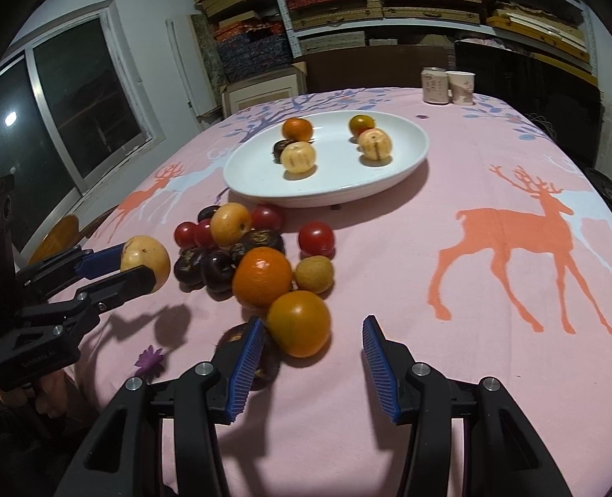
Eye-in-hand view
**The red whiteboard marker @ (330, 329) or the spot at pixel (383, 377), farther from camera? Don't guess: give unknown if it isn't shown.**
unknown

**What's the distance between the orange-yellow fruit @ (298, 323) and the spot at pixel (464, 178)? Don't guess: give unknown if it isn't shown.**
Best guess: 24.2 cm.

